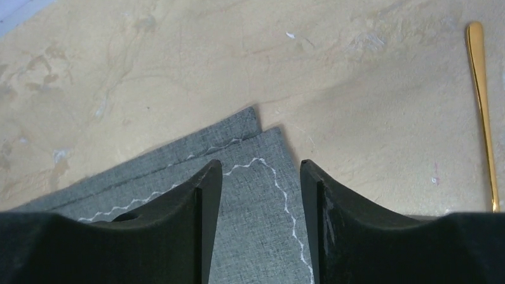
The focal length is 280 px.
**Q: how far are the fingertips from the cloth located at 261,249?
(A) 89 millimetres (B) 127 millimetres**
B

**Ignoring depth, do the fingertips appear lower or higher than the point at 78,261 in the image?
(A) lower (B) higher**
B

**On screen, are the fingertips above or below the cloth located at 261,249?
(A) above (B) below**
A

